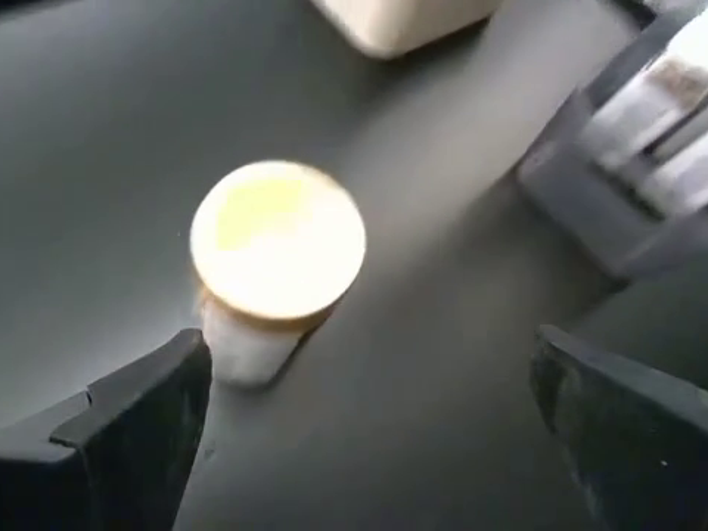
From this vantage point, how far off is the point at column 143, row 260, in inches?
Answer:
about 10.2 in
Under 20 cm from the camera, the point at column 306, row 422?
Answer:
nope
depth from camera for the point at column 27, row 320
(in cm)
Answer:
about 22.7 cm
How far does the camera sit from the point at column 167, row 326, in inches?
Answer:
about 9.8 in
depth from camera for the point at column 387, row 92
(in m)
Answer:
about 0.380 m
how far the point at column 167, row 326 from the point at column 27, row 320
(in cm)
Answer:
about 6.7 cm
